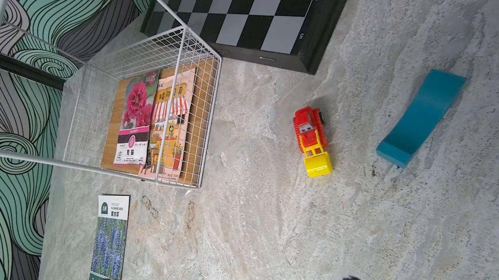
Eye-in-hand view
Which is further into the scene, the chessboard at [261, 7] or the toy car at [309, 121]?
The chessboard
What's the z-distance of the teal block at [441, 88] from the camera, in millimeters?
190 millimeters
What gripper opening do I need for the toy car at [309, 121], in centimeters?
2.8 centimeters
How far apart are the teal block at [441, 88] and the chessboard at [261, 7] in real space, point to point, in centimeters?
20.9 centimeters
